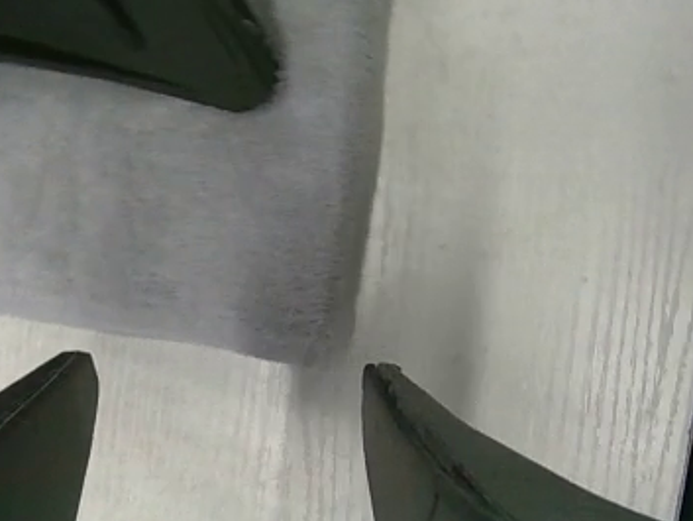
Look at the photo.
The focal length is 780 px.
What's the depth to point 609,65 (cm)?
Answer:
21.3
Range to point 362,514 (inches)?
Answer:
8.9
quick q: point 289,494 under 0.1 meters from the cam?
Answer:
no
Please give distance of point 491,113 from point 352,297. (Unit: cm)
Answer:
6.4
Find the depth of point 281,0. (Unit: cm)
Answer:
22.8
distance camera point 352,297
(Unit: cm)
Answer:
22.5
